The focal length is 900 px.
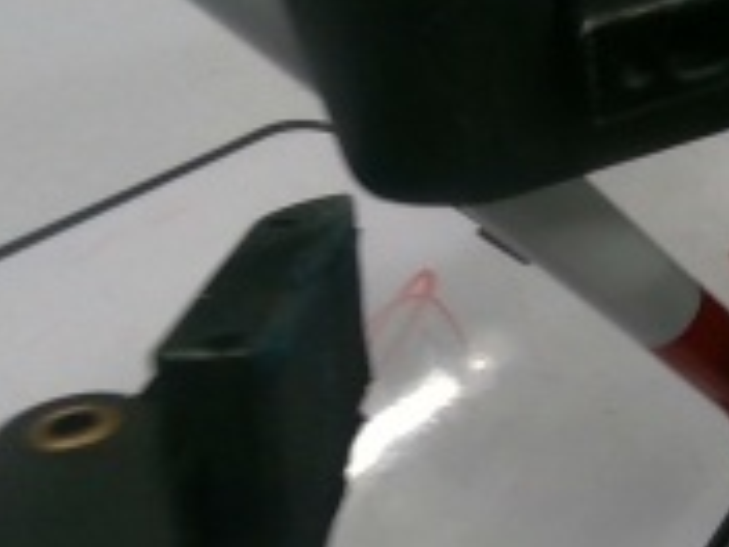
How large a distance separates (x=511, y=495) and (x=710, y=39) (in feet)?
0.43

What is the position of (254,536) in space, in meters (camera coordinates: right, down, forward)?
(-0.009, 0.023, 0.082)

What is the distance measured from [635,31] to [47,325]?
0.541 ft

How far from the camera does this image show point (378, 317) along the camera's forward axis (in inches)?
8.44

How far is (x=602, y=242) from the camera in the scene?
0.276ft

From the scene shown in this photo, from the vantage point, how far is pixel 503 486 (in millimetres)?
182

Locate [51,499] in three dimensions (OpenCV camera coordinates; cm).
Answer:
(-2.3, 1.7, 7.1)

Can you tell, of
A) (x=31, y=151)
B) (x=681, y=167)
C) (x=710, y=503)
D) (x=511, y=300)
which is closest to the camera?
(x=710, y=503)

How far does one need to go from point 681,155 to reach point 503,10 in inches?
9.44

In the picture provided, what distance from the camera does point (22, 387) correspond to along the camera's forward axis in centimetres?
19.1

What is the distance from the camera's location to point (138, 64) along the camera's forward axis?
0.28m

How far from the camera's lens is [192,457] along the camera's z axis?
0.269 feet

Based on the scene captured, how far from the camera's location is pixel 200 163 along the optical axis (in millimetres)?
250

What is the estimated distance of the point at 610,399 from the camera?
0.664 ft

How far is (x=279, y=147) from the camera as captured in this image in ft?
0.85

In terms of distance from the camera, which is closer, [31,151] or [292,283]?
[292,283]

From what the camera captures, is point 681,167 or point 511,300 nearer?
point 511,300

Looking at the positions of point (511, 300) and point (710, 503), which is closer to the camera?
point (710, 503)

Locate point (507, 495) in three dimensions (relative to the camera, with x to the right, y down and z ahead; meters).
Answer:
(0.029, 0.046, 0.181)

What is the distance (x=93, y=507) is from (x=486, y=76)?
43mm

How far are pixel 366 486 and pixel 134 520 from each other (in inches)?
4.56

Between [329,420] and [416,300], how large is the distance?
128 mm

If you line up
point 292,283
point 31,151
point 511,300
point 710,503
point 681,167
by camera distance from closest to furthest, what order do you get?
point 292,283 → point 710,503 → point 511,300 → point 31,151 → point 681,167
